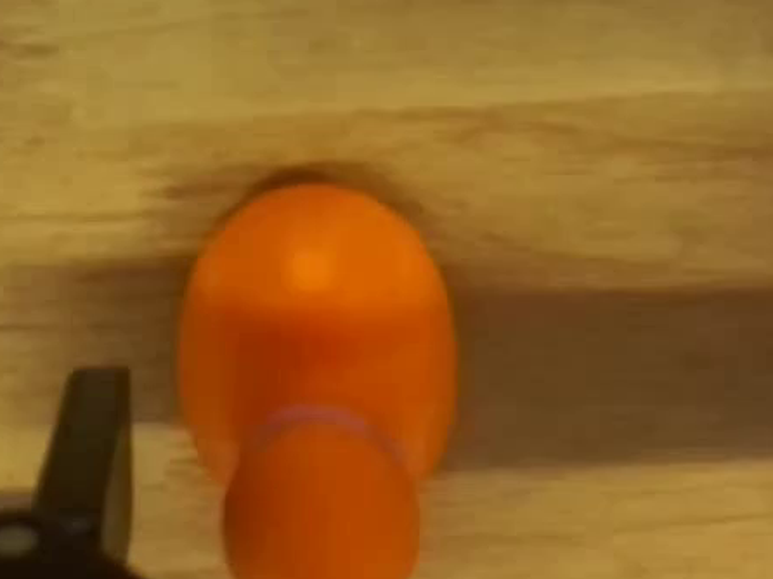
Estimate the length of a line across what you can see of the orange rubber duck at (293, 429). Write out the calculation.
Real size ≈ 3.4 cm
Edges: (188, 429), (449, 429)
Size in pixels = 449 − 188 = 261 px
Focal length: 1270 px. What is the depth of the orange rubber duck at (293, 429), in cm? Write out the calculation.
Depth = focal length × real size / size in pixels = 1270 × 3.4 / 261 = 16.5 cm
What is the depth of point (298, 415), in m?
0.152
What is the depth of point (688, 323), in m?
0.178
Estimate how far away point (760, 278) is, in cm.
17.4
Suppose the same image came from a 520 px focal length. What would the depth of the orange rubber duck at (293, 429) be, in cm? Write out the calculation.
Depth = focal length × real size / size in pixels = 520 × 3.4 / 261 = 6.8 cm
